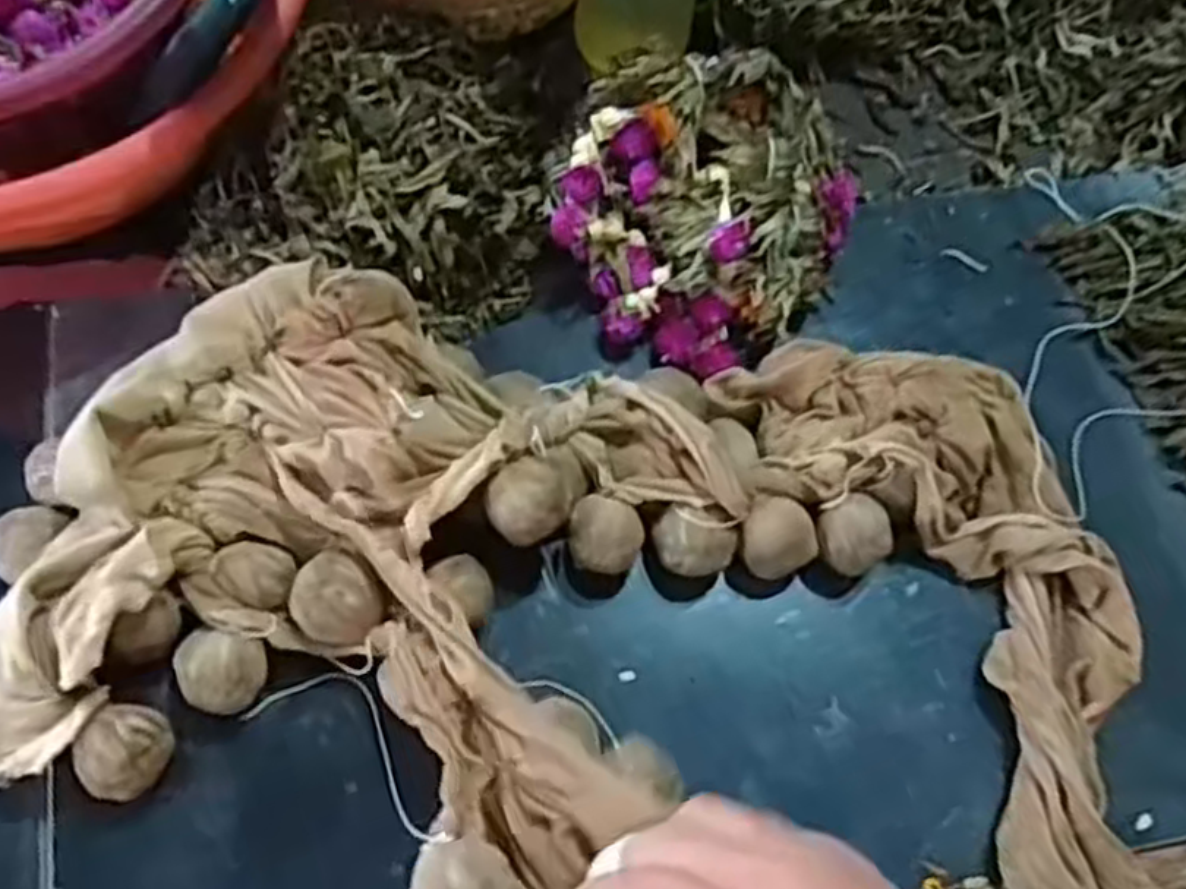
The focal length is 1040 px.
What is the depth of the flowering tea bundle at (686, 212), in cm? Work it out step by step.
Endpoints: (703, 54), (703, 378)
Physical size ≈ 14.9 cm
Size in pixels = 378 − 54 = 324 px
Distance from the camera = focal length × physical size ÷ size in pixels = 1040 × 14.9 ÷ 324 = 47.8 cm
